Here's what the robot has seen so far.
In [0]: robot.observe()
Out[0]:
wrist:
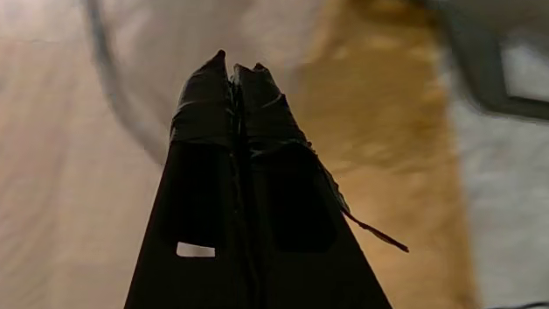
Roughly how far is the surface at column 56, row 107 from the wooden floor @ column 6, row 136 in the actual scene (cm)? I'd say 6.4 centimeters.
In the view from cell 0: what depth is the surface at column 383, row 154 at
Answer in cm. I'd estimate 71.6 centimeters.
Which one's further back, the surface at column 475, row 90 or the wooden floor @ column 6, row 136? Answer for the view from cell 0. My answer is the wooden floor @ column 6, row 136.
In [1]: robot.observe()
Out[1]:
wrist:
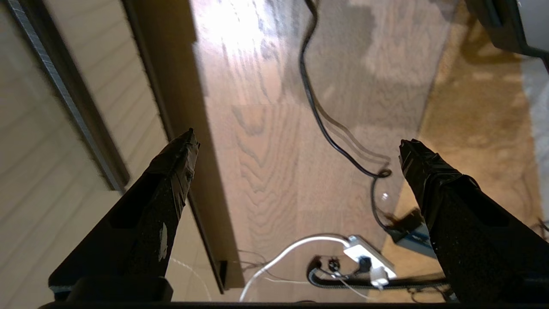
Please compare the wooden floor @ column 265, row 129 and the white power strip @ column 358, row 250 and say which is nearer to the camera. The wooden floor is closer.
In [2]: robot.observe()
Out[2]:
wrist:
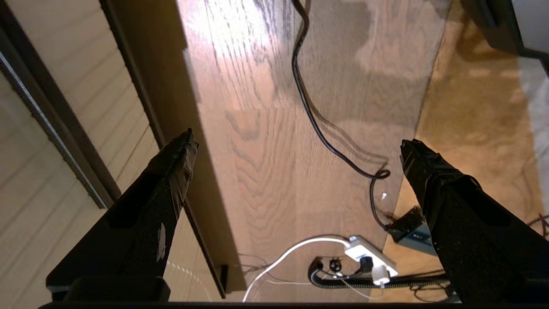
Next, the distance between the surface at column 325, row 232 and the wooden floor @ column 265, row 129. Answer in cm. My estimate is 35.7 centimeters.
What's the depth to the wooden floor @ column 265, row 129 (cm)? Roughly 53.1 centimeters from the viewpoint.
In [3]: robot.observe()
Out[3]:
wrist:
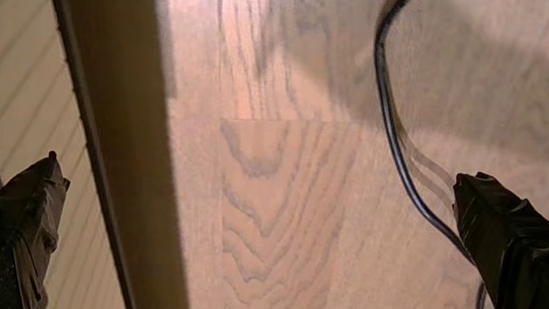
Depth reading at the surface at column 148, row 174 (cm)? 52.3 centimeters.
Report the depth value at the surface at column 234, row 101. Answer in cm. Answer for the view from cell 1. About 50.8 centimeters from the camera.
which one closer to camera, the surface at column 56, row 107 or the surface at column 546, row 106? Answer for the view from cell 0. The surface at column 546, row 106 is nearer.
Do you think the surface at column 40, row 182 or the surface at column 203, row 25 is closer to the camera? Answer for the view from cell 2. Should be the surface at column 40, row 182.
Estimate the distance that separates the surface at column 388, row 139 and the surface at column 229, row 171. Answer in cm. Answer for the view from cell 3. Somewhere around 15.1 centimeters.
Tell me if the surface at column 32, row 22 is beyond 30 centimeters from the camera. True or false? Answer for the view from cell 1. False.
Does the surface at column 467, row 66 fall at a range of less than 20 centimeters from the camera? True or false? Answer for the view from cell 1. False.
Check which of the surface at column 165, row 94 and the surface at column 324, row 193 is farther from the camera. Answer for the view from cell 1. It's the surface at column 324, row 193.
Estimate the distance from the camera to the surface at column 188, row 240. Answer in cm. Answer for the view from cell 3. The camera is 57.9 centimeters from the surface at column 188, row 240.
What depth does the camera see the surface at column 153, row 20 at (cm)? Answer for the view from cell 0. About 54.0 centimeters from the camera.
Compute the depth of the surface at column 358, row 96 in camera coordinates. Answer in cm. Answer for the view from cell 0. It's 65.6 centimeters away.
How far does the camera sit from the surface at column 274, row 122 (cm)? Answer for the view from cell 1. It's about 53.6 centimeters away.
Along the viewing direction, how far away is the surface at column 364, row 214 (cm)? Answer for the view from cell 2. 69.9 centimeters or so.
